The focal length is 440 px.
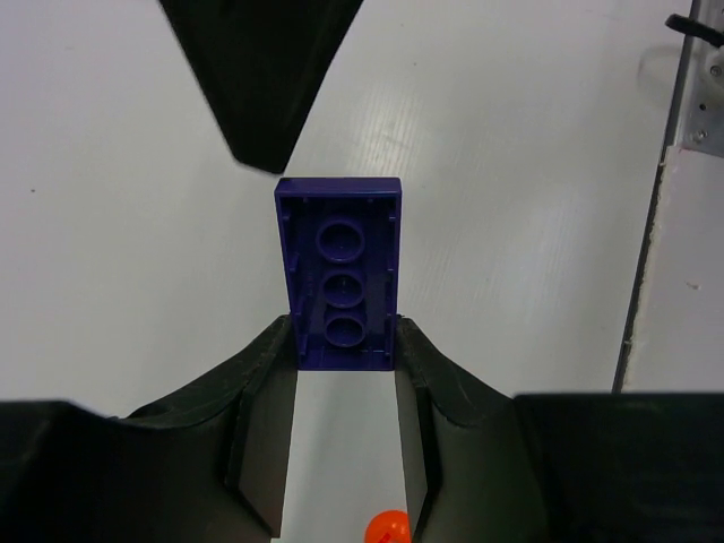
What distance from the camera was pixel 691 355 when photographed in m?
0.37

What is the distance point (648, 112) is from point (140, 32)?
476mm

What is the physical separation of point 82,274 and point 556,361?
0.41 metres

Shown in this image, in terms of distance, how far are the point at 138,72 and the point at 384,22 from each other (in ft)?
0.76

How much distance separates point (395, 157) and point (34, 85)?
0.34 metres

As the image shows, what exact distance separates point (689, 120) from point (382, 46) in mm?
287

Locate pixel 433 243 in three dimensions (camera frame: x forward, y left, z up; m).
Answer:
(0.387, -0.059, 0.025)

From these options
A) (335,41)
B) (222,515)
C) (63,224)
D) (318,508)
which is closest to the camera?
(222,515)

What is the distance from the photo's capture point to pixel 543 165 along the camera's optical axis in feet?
1.30

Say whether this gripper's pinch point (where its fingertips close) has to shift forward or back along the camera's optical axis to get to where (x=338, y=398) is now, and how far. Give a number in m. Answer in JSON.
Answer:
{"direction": "forward", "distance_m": 0.222}

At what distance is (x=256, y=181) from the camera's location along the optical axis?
0.39m

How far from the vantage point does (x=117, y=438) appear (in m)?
0.04

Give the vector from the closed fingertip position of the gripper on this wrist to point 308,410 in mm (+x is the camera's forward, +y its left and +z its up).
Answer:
(221, 42, -97)

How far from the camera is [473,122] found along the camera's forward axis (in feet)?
1.32

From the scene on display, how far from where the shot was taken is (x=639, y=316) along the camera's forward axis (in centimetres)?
37.8

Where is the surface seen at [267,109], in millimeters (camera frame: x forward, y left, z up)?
(97, 22, 36)

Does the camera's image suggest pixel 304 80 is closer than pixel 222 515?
No

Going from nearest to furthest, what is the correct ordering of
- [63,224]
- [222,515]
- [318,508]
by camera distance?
[222,515]
[318,508]
[63,224]

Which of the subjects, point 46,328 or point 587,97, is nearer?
point 46,328

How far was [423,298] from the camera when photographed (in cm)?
38.2

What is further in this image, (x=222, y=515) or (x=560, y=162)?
(x=560, y=162)

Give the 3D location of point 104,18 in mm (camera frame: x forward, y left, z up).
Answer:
(410, 245, 237)

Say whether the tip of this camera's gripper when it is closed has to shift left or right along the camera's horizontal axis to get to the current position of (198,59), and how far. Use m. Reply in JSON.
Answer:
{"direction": "left", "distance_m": 0.027}

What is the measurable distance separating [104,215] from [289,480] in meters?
0.28

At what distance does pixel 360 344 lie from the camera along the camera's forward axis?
0.14 meters

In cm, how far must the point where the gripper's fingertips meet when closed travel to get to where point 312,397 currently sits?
24.1

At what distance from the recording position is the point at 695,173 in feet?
1.29
